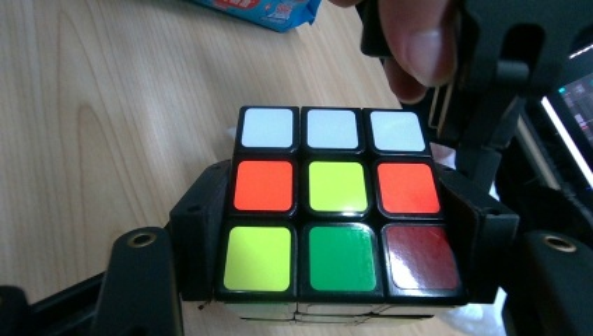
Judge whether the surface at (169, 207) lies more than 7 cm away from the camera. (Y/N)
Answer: Y
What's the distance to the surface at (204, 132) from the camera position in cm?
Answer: 18.1 cm
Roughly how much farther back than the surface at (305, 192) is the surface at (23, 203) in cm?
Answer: 2.7 cm
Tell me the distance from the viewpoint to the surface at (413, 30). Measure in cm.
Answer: 8.1 cm
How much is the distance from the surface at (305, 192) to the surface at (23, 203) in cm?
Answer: 10.3 cm
